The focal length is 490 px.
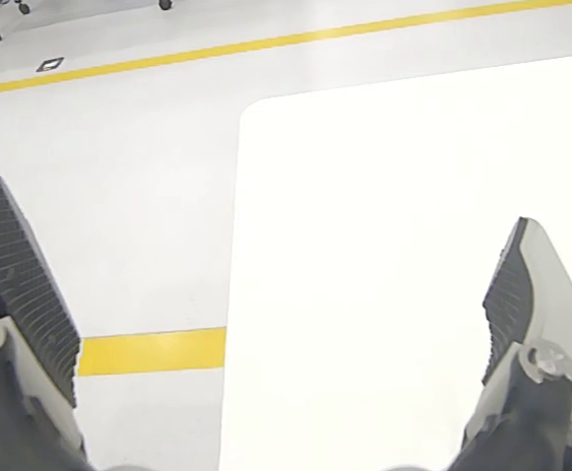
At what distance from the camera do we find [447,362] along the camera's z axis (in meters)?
0.301

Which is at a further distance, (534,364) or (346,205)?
(346,205)

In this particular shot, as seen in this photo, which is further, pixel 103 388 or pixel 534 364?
pixel 103 388

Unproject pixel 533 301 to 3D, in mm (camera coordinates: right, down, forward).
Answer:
(49, 13, 97)

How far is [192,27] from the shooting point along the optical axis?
257.4cm

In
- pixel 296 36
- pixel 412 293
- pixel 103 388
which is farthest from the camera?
pixel 296 36

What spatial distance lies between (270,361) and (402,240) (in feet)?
0.432

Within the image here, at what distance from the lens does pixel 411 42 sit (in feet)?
7.057

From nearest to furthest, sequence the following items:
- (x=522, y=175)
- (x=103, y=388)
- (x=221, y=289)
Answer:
1. (x=522, y=175)
2. (x=103, y=388)
3. (x=221, y=289)

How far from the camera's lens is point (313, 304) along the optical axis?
13.49 inches

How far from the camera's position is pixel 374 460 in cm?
27.4

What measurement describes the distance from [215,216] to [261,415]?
127.3 cm

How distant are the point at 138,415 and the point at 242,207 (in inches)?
35.43

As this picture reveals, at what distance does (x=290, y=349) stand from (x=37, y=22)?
11.125 feet

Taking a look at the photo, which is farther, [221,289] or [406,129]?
[221,289]

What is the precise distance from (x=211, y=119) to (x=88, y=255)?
0.724 metres

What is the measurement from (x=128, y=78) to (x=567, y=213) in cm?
221.5

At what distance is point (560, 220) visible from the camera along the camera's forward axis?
0.350m

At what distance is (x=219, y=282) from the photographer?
1376 mm

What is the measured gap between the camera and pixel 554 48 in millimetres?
1952

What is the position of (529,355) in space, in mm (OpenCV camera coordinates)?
(43, 21, 87)

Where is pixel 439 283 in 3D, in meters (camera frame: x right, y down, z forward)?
(0.105, 0.033, 0.336)

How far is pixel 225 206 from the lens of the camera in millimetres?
1568
